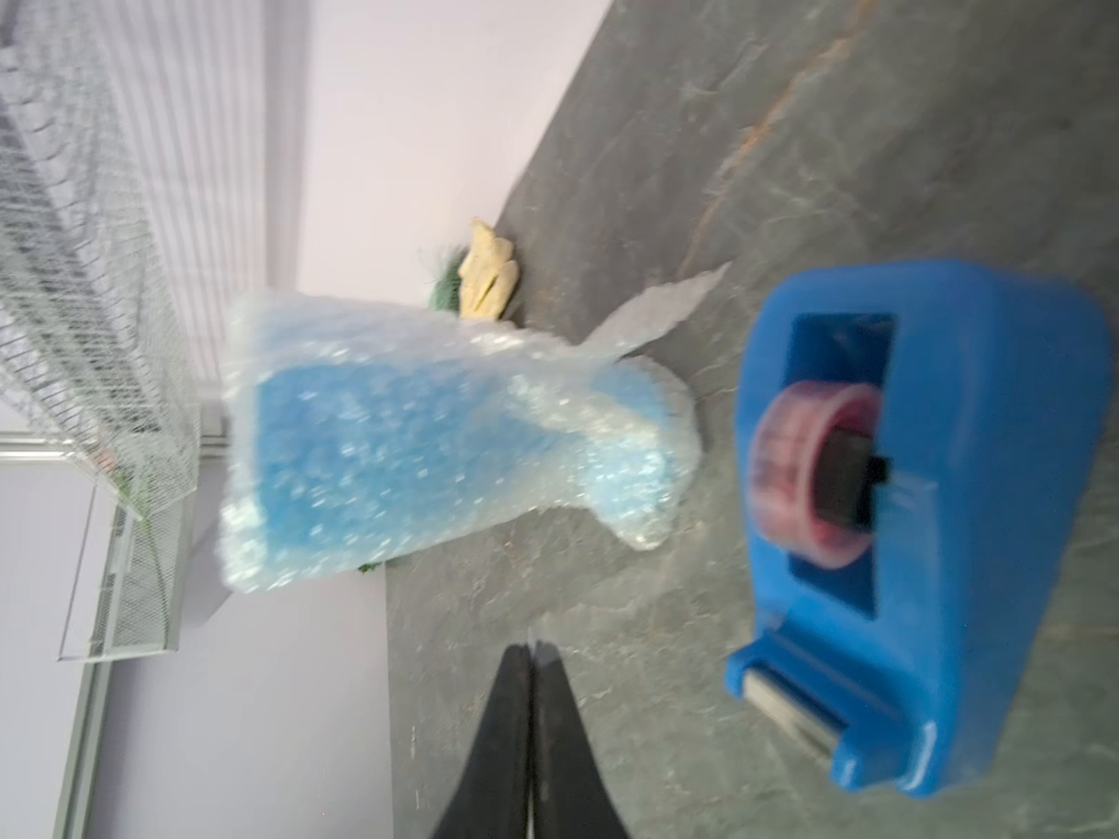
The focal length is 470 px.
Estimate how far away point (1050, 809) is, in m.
0.107
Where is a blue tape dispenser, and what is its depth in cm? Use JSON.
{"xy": [929, 377], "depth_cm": 9.0}
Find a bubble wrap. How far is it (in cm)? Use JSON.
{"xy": [417, 424], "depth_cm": 14.5}
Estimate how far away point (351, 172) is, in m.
0.396
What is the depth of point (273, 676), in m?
0.741
